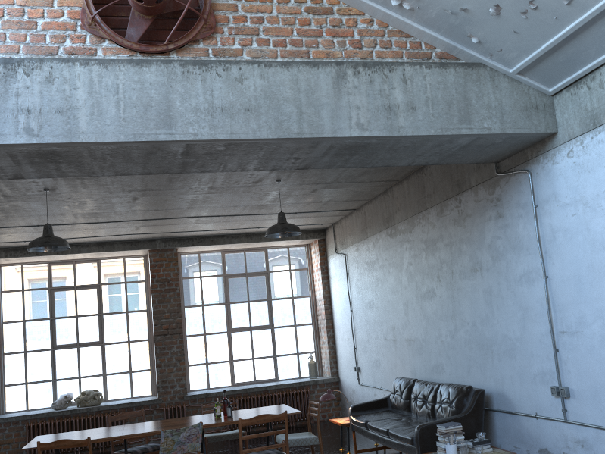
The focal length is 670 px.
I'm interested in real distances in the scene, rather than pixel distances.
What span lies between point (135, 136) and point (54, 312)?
932 centimetres

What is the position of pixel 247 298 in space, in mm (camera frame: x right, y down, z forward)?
(-1176, 1520, 14372)

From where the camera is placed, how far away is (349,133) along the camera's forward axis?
563 centimetres

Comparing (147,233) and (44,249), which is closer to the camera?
(44,249)

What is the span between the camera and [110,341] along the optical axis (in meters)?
13.6

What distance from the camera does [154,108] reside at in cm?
530

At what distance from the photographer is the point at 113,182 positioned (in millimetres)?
8428

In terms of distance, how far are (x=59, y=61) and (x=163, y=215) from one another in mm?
5843

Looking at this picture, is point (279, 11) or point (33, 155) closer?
point (33, 155)

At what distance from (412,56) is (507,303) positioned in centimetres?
287

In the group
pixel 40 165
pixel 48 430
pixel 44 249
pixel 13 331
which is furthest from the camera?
pixel 13 331

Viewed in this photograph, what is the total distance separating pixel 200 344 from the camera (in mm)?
14000

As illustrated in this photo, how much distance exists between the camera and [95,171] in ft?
19.7

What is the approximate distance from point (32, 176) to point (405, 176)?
5.36 meters

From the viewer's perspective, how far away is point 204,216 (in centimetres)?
1133

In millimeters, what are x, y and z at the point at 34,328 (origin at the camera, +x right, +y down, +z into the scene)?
(-5254, 1992, 13350)

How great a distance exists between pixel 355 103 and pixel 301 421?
918 centimetres

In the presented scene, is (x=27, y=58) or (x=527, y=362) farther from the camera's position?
(x=527, y=362)

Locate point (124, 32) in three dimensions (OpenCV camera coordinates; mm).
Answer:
(-1492, -1628, 5709)

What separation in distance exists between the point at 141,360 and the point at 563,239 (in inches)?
386

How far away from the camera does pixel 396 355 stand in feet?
34.3

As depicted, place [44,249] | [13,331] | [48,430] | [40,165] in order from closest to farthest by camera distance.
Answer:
[40,165], [44,249], [48,430], [13,331]

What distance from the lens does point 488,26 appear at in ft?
18.2
